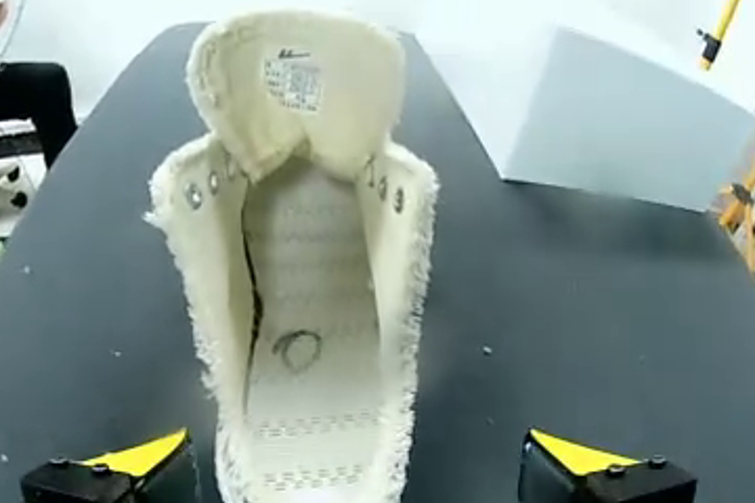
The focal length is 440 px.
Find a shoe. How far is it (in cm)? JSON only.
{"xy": [300, 294], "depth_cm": 22.9}
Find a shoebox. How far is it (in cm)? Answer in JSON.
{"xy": [613, 103], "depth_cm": 29.4}
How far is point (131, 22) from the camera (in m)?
1.21
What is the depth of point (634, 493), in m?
0.06
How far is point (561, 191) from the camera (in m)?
0.36
